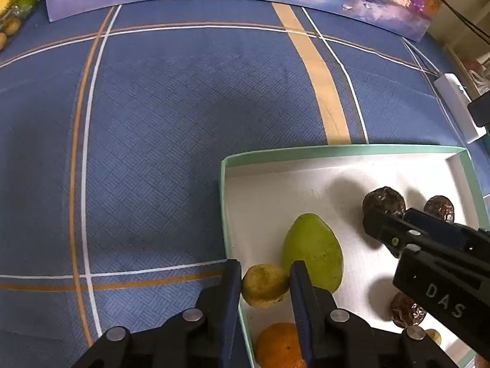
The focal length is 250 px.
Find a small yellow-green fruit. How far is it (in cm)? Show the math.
Position in the image: (265, 285)
Edge pixels: (265, 263), (265, 308)
Size in pixels = 308 - 263 = 45 px
Real size ≈ 2.2 cm
Depth = focal length * real size / size in pixels = 250 * 2.2 / 45 = 12.2 cm
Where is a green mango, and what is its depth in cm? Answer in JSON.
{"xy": [312, 250], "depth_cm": 14.0}
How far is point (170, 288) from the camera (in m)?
0.15
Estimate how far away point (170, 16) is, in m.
0.21
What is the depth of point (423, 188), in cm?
22.8
